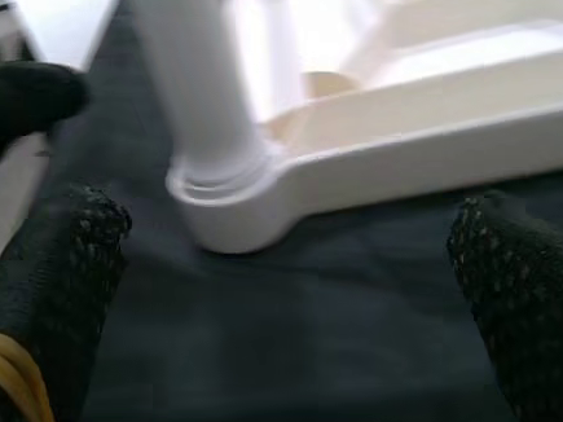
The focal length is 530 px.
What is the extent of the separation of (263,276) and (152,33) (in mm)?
121

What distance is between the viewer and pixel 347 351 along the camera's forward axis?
214mm

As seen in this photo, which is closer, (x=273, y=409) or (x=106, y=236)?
(x=106, y=236)

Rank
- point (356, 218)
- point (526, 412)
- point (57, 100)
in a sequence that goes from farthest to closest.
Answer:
point (356, 218) → point (57, 100) → point (526, 412)

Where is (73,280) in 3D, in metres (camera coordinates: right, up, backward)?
(-0.030, -0.010, -0.073)

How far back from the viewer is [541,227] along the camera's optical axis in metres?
0.083

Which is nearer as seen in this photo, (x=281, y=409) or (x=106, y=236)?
(x=106, y=236)

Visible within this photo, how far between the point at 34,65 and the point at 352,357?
16.6 cm

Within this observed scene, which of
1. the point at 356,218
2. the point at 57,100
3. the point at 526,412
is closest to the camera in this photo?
the point at 526,412

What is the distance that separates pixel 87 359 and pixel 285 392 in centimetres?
14.1

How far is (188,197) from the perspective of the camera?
243 millimetres

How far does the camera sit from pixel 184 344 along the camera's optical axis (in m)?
0.224

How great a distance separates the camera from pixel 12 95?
167 mm

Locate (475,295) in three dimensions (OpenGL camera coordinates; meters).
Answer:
(0.033, -0.014, -0.093)

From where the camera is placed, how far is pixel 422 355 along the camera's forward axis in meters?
0.209

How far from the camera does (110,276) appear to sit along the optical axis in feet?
0.293

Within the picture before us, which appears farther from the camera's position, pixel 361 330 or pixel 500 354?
pixel 361 330

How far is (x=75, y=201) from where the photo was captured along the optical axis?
0.085 meters

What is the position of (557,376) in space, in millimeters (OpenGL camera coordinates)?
(36, -22, -72)

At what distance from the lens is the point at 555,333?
7.3 cm

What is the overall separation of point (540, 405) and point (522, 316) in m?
0.012

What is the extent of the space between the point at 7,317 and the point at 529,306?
0.070 metres

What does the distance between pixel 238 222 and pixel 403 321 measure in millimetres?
82
